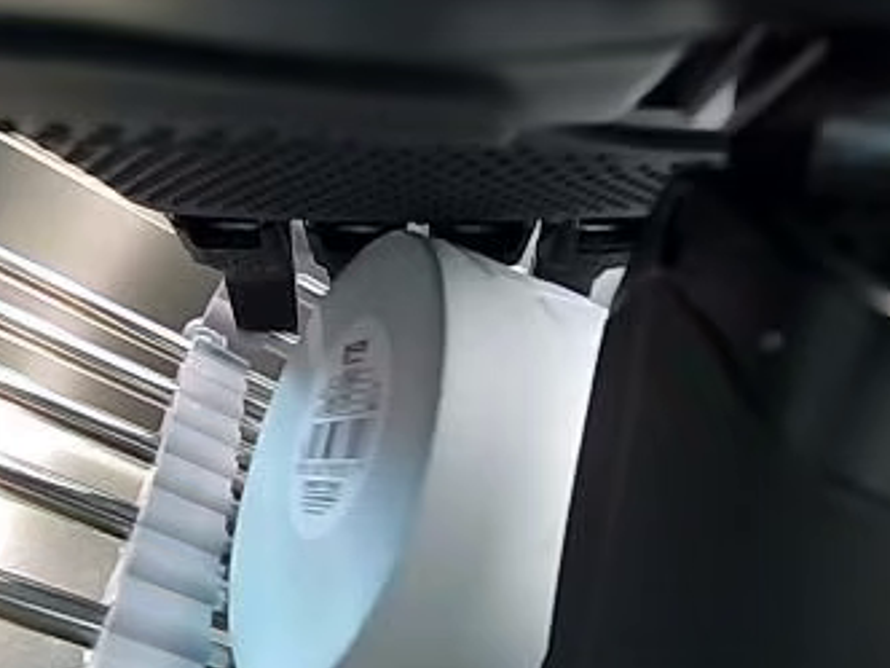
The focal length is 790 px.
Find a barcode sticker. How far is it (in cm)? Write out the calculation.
Pixel: (336, 443)
Endpoints: (308, 534), (377, 325)
Apparent size = √((377 - 308)² + (534 - 325)²) = 220 px
Real size ≈ 2.9 cm
Depth = focal length · real size / apparent size = 790 · 2.9 / 220 = 10.4 cm
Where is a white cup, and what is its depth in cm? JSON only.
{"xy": [408, 489], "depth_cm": 8.4}
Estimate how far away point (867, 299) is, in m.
0.04
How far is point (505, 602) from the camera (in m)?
0.08
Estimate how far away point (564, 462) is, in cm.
8.6
